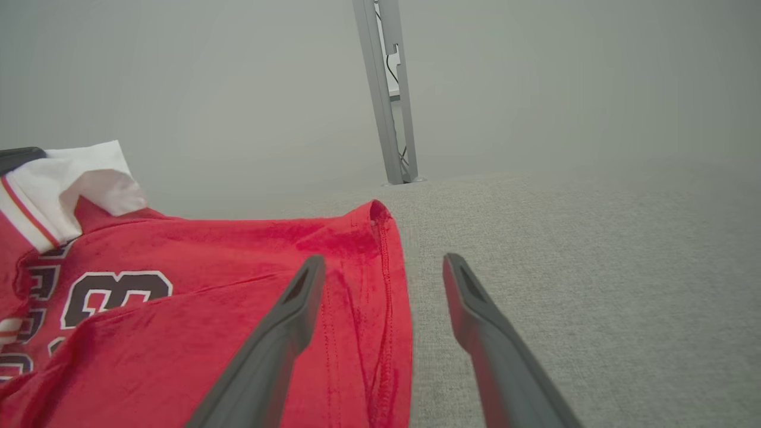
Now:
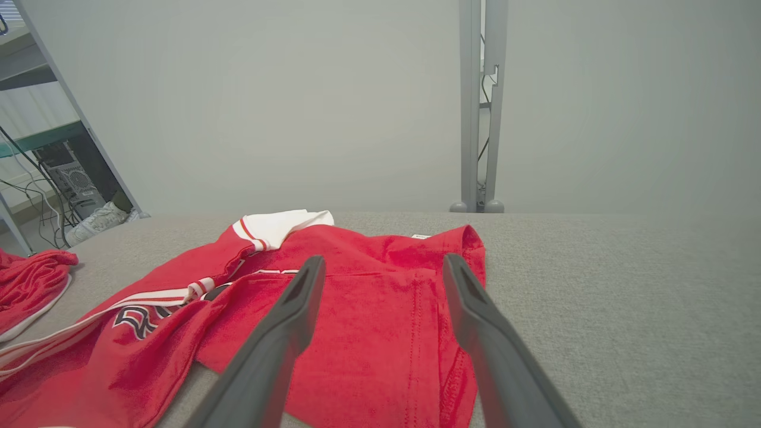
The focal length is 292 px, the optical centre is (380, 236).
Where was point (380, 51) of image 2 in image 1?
[280, 37]
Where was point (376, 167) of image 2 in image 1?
[299, 157]
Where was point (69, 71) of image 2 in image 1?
out of view
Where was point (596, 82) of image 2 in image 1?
[488, 52]
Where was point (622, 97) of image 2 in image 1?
[513, 65]
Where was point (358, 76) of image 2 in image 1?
[262, 65]
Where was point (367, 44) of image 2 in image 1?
[266, 31]
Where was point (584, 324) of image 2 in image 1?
hidden
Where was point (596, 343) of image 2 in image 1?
hidden
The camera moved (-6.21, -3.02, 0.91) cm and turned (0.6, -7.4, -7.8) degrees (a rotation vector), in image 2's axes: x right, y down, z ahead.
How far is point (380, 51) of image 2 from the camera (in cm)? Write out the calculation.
Same point in image 1: (280, 37)
Lens distortion: small
Corrected for the turn = (280, 37) rotated by (-0.6, 7.4, 7.8) degrees = (347, 38)
Parallax in x = 347 - 380 = -33 px
Pixels from centre = 347 - 380 = -33 px
Depth = (focal length × move right - pixels from centre × move ahead) / parallax = (292 × (-6.21) - (-33) × 0.91) / (-33) = (-1813.32 - (-30.03)) / (-33) = -1783.29 / (-33) = 54.0 cm
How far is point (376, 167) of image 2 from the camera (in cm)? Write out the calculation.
Same point in image 1: (299, 157)
Lens distortion: small
Corrected for the turn = (299, 157) rotated by (-0.6, 7.4, 7.8) degrees = (349, 155)
Parallax in x = 349 - 376 = -27 px
Pixels from centre = 349 - 380 = -31 px
Depth = (focal length × move right - pixels from centre × move ahead) / parallax = (292 × (-6.21) - (-31) × 0.91) / (-27) = (-1813.32 - (-28.21)) / (-27) = -1785.11 / (-27) = 66.1 cm
